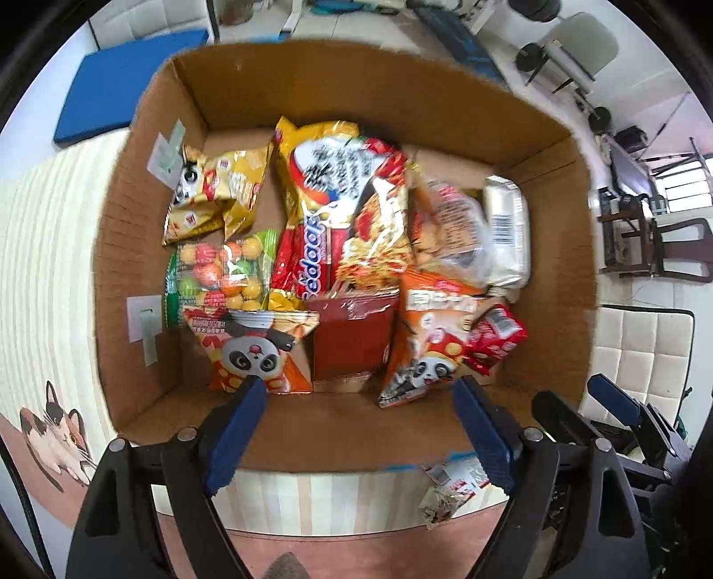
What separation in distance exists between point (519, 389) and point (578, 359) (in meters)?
0.08

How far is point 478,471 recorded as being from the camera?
260 millimetres

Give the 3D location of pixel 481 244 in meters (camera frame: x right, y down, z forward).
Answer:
(0.091, -0.040, 0.185)

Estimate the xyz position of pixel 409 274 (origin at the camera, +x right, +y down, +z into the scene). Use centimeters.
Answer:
(3.6, -1.8, 18.9)

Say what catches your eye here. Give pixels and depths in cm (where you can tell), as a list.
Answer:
- red triangular pack [495, 339]: 21.4 cm
- dark red pouch [352, 339]: 19.1 cm
- cardboard box [330, 85]: 15.3 cm
- blue mat [112, 103]

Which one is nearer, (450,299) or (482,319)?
(450,299)

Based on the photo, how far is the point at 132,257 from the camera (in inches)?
4.93

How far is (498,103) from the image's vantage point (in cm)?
15.0

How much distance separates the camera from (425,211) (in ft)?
0.69

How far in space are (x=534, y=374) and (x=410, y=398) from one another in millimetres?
128

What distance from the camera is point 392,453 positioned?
13.5 centimetres

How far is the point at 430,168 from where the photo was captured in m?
0.23

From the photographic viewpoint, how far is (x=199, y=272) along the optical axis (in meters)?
0.17

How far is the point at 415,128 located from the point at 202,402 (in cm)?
28.2

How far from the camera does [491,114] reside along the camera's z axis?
0.543ft

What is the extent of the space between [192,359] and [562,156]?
37.3 centimetres

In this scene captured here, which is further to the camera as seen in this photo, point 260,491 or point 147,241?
point 260,491
